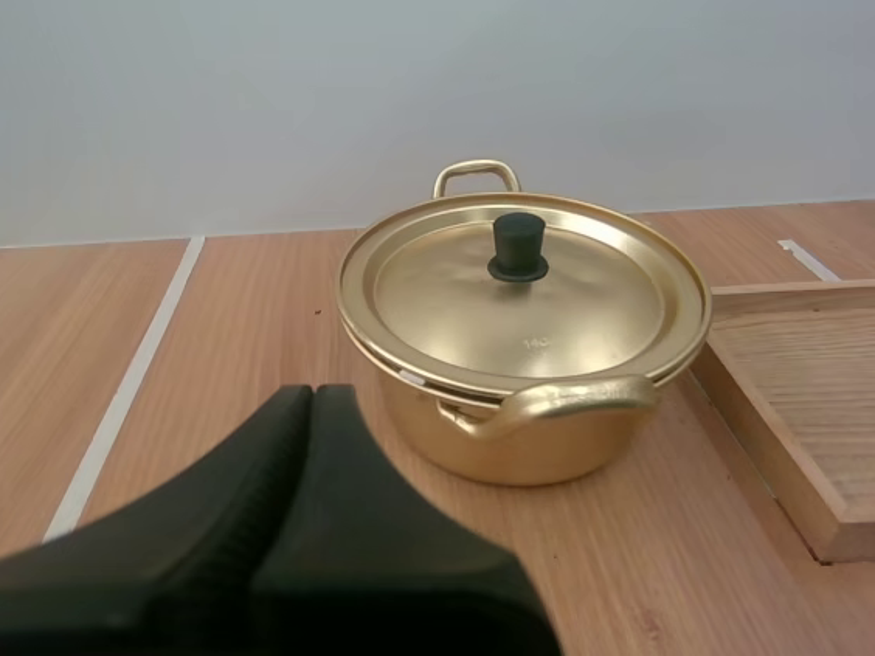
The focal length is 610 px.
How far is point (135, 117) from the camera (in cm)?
44.4
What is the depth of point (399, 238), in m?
0.327
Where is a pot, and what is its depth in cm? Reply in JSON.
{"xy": [549, 448], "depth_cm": 24.6}
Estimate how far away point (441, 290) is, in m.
0.279
